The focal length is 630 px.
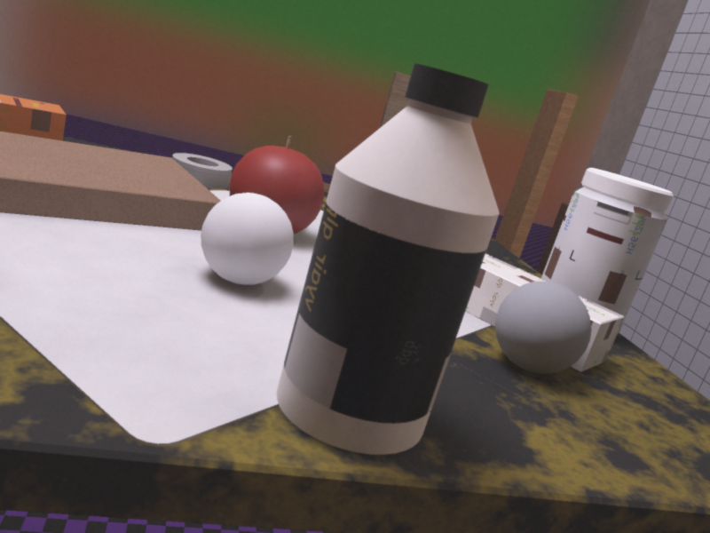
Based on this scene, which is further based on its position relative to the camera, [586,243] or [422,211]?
[586,243]

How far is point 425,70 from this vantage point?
23.3cm

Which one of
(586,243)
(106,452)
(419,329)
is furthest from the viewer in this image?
(586,243)

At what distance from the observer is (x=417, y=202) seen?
223 mm

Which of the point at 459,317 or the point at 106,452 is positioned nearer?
the point at 106,452

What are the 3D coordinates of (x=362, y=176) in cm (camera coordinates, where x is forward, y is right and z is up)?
(23.2, 0.3, 3.3)

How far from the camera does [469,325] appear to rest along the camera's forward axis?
0.436 metres

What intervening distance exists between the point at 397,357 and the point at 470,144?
0.283 feet

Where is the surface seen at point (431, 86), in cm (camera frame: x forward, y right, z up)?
(23.2, 2.8, 6.7)

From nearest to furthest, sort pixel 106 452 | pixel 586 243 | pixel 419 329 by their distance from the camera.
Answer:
pixel 106 452 < pixel 419 329 < pixel 586 243

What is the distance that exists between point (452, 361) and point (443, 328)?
13.2 cm

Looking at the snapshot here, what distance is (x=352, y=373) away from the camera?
0.244 metres

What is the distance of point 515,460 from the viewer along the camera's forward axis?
0.284 metres

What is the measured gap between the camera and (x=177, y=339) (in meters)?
0.303

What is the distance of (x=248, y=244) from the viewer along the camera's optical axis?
362 mm

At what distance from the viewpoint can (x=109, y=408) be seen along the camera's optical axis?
23.8cm

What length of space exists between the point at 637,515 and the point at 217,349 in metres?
0.207

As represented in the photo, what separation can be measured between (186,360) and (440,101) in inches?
6.30

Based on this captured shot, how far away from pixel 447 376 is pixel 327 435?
0.381ft

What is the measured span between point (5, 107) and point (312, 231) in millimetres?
291

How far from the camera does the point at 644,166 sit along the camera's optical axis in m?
0.782

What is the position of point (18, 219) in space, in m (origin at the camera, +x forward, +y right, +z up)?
(0.396, -0.212, 0.029)
